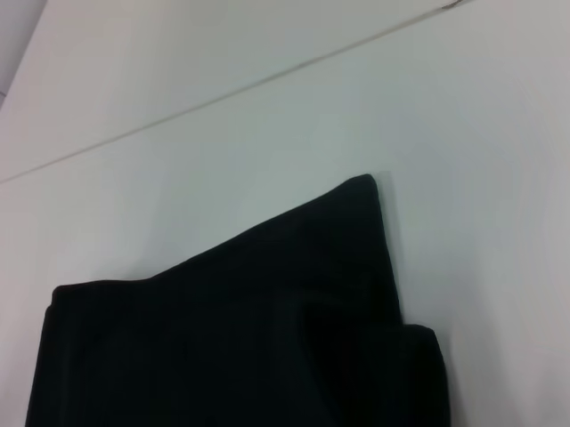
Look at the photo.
Q: What's the front-to-back distance from the point at [417, 238] to the point at [35, 318], relative to the camera?
Options: 11 centimetres | 75 centimetres | 39 centimetres | 20 centimetres
A: 20 centimetres
Q: Please tell me the depth of the point at [192, 183] as seen from the camera.
Options: 41 centimetres | 20 centimetres
A: 41 centimetres
Q: The point at [463, 395] vs the point at [101, 301]: is the first one farther from the camera?
Options: Yes | No
A: No
Q: please estimate depth for the point at [280, 269]
Options: 18 centimetres | 31 centimetres
A: 31 centimetres
Q: 10 centimetres — is the point at [220, 273] closer than that to the camera?
Options: Yes | No
A: No
